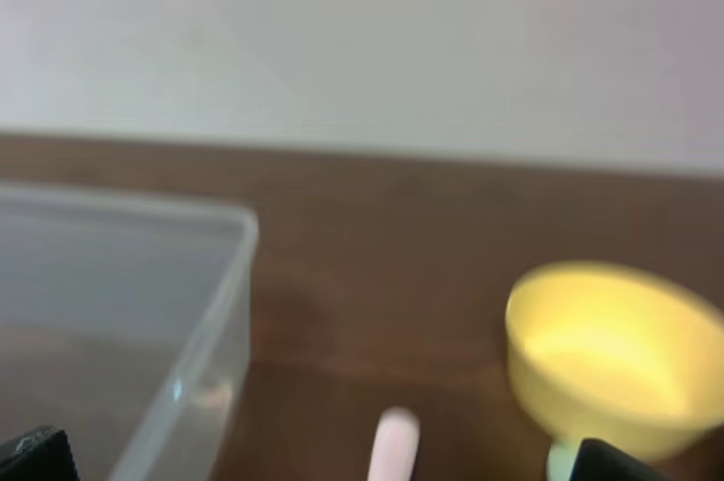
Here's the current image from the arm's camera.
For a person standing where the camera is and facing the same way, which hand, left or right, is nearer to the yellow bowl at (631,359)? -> Right.
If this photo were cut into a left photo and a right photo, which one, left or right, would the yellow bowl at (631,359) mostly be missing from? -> Left.
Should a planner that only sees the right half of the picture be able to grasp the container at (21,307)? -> No.
